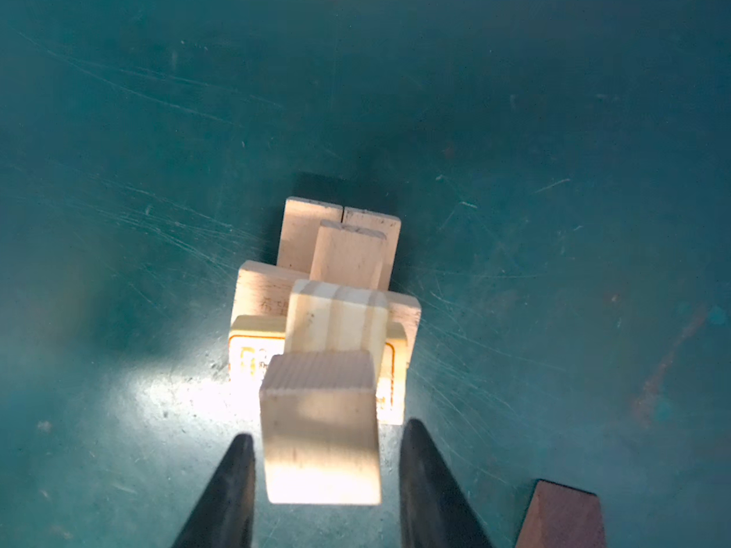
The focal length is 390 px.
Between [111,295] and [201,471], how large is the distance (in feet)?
0.325

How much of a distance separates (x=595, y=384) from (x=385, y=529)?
0.402 ft

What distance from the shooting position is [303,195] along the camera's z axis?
0.572 feet

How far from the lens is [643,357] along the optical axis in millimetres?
202

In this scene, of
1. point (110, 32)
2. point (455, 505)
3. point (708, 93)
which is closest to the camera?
point (455, 505)

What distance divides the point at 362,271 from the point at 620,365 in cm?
12.7

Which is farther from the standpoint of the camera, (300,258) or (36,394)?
(36,394)

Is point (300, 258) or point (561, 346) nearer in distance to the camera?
point (300, 258)

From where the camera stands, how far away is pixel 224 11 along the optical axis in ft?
0.499

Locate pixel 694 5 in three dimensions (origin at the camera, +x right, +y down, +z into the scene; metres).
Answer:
(0.128, -0.101, 0.166)

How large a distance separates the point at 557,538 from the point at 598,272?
11.5cm

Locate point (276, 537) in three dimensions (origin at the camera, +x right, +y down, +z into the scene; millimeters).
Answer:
(-50, 130, 219)

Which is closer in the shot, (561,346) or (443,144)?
(443,144)

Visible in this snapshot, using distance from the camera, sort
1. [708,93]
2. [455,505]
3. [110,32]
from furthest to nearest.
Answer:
[708,93]
[110,32]
[455,505]

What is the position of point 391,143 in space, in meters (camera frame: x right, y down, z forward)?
(0.010, -0.055, 0.171)

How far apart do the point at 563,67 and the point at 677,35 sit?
4.4 centimetres

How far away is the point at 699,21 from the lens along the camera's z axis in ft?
0.549

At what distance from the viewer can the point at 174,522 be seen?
214 millimetres

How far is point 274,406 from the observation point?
0.091m

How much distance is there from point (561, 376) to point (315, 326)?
140mm

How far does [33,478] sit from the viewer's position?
0.669 feet

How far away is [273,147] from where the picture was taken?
0.168 meters

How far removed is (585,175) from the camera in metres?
0.180
